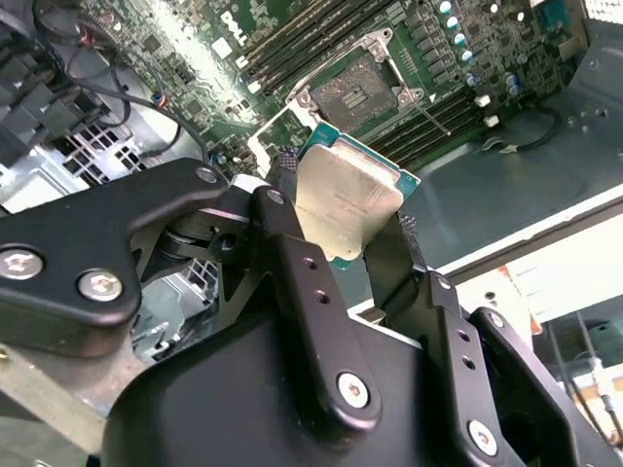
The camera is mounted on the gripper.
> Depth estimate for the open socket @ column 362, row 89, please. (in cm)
Its depth is about 32.7 cm.
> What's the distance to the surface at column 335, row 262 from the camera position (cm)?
Close to 16.6 cm.
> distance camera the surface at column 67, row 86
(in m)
Somewhere near 0.279 m.
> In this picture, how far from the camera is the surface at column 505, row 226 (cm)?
About 24.8 cm.
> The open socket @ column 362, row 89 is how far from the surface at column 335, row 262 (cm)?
My estimate is 21.2 cm.
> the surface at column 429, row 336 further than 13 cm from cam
nope
